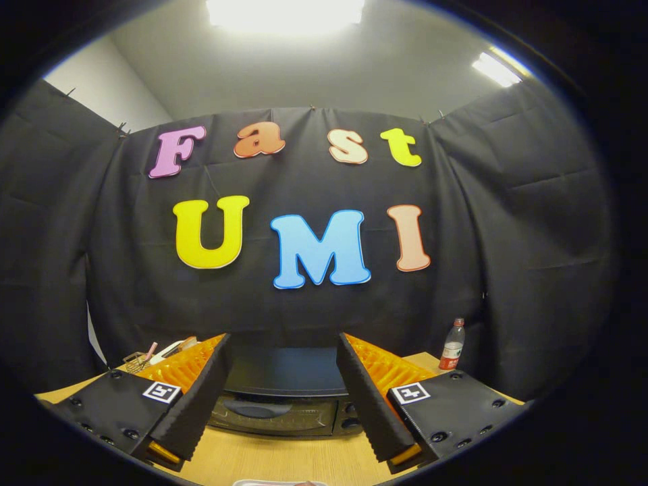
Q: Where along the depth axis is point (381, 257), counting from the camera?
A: 79.3 cm
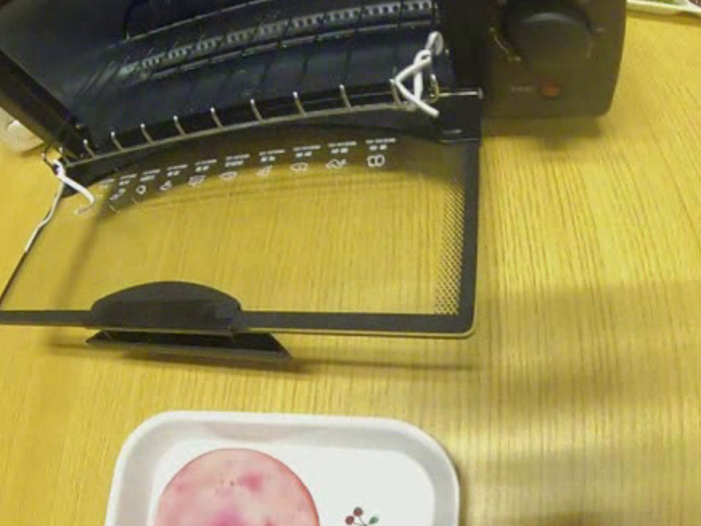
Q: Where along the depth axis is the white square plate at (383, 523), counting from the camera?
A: 16.3 cm
